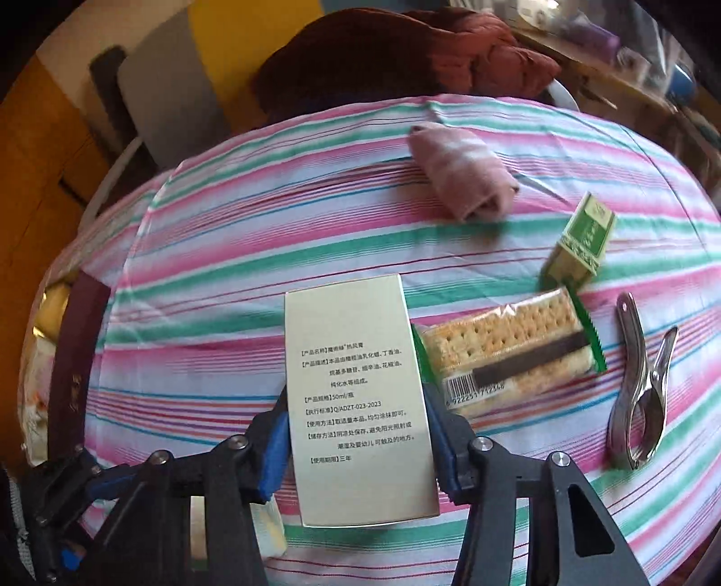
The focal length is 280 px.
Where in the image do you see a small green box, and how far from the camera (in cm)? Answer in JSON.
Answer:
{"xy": [581, 243], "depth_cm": 12.3}

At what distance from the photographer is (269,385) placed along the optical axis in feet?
0.52

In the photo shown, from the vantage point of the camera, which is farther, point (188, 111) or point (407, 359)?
point (188, 111)

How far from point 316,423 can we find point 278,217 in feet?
0.57

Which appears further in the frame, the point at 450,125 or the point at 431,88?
the point at 431,88

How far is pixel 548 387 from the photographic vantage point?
0.368ft

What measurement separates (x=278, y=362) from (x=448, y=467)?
120 millimetres

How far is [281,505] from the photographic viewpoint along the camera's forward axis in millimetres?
128

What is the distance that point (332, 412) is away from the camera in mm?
93

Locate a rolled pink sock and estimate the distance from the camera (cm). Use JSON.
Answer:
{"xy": [459, 173], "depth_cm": 15.6}

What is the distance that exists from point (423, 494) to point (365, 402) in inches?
1.55

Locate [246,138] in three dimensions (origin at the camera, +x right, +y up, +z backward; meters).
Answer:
(-0.143, 0.225, -0.278)

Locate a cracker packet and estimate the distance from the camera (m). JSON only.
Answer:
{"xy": [504, 356], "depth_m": 0.123}

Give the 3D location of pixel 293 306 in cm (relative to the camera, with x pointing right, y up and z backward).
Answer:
(-2.7, 0.4, -11.2)

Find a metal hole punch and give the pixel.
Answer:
[640, 392]

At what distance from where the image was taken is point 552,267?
0.464 ft

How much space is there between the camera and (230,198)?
0.763 feet

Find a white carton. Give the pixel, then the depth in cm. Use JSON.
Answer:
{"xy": [356, 392], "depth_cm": 9.6}

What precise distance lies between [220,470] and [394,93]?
18.63 inches

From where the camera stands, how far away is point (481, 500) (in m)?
0.05

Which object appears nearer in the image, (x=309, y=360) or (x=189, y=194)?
(x=309, y=360)

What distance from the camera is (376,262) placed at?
0.18m
